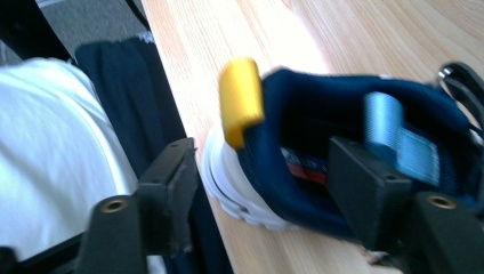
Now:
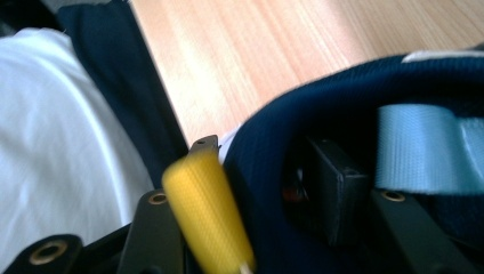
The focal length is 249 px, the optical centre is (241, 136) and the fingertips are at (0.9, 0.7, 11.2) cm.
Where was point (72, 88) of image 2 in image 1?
[85, 118]
